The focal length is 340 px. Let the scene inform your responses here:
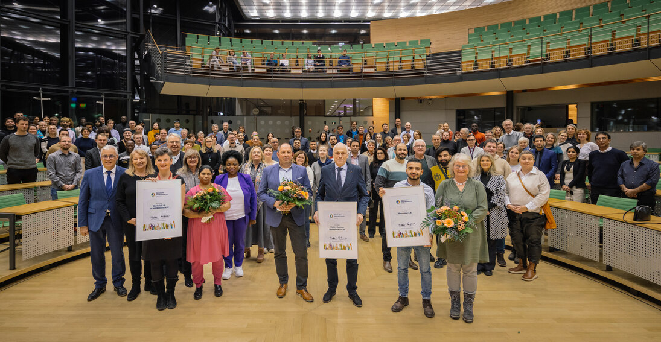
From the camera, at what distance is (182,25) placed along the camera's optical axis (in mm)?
16516

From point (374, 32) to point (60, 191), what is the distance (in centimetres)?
1672

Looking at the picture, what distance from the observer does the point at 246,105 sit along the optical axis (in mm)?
15922

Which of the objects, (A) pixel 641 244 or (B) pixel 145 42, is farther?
(B) pixel 145 42

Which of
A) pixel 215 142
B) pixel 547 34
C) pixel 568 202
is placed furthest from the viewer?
pixel 547 34

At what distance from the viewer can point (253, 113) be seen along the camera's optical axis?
15906 millimetres

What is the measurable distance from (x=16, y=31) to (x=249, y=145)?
30.5 ft

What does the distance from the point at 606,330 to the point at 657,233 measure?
1329mm

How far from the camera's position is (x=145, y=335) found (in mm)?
3156

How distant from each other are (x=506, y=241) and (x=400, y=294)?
3.34m

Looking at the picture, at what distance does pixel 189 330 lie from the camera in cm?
324

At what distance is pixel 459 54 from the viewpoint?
527 inches

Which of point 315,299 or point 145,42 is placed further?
point 145,42

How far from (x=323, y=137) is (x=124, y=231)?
5.34 m

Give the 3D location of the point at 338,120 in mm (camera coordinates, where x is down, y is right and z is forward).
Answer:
(-2355, 369, 15953)

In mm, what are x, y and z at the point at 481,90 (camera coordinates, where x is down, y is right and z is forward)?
(-3204, 6023, 13547)

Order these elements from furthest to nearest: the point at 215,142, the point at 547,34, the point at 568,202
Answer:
the point at 547,34
the point at 215,142
the point at 568,202

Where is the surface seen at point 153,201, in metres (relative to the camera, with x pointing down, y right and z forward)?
(0.31, -1.82, 3.49)

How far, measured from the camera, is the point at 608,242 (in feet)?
14.2

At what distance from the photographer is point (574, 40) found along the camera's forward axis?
11.2 meters

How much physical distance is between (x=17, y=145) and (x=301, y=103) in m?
10.8

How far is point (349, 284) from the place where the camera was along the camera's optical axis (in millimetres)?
3777

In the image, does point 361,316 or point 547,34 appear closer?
point 361,316
